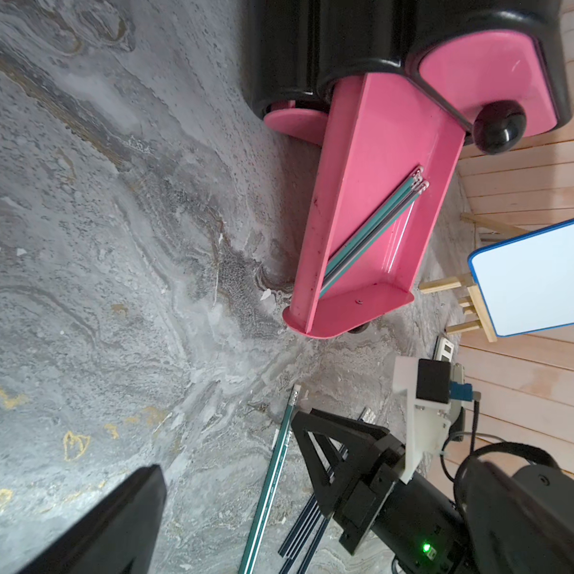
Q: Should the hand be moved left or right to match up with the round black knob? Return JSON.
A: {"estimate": "right"}
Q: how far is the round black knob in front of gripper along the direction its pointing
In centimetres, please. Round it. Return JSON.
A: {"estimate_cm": 16}
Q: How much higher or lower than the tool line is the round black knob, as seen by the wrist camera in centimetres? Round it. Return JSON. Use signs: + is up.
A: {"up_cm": 8}
